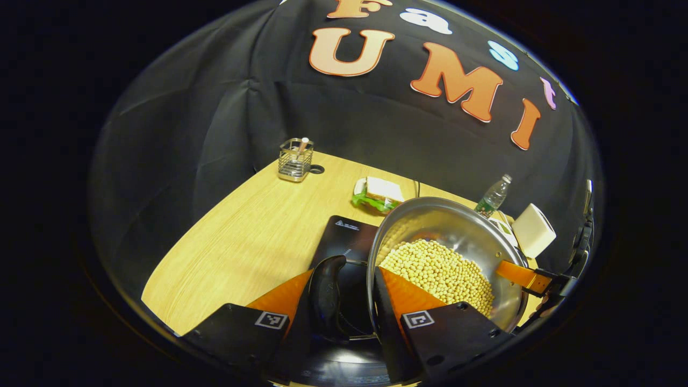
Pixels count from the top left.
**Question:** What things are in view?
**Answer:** A metal pan of pale yellow beans, a clear bottle, a wire basket, a green and white packet-like item, a white object, a black flat device, gripper fingers, a wooden table, and letters on a black cloth.

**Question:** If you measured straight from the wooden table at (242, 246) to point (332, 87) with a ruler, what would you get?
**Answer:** ~65.1 cm.

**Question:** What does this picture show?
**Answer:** A fisheye view past gripper fingers shows a wooden table with a metal pan of soybean-like beans and other items, in front of a black cloth with colourful letters.

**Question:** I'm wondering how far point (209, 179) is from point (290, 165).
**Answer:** ~38.9 cm.

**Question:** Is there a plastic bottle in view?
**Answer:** Yes, a clear one.

